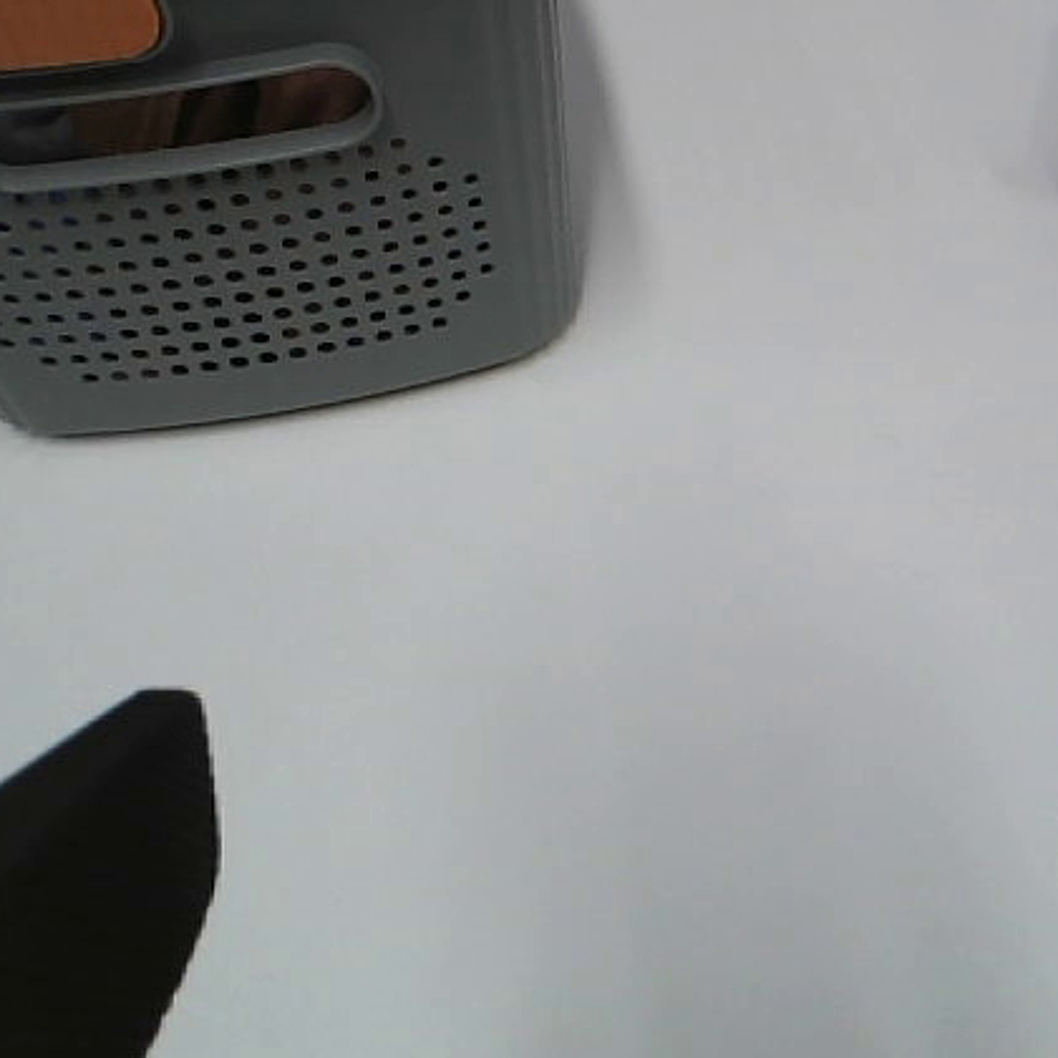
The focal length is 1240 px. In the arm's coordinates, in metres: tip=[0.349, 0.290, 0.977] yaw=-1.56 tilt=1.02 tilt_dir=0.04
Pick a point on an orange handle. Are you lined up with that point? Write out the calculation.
Orange handle: at (1, 16)
Where the gripper would land, going straight down: below the picture
Gap right in the picture ≈ -0.166 m
Gap up in the picture ≈ 0.232 m
Picture right, in the arm's axes = (cos(yaw), sin(yaw)) = (cos(-1.56), sin(-1.56)) = (0.011, -1.000)
Picture up, in the arm's axes = (-sin(yaw), cos(yaw)) = (1.000, 0.011)
Move = gap right · picture right + gap up · picture up = -0.166 · (0.011, -1.000) + 0.232 · (1.000, 0.011) = (0.230, 0.169) m
New position = tip + move = (0.349, 0.290) + (0.230, 0.169) = (0.579, 0.459) m
Length of the move = √(0.230² + 0.169²) = 0.285 m
Lined up (within 0.02 m)? 0.285 ≥ 0.02, so no
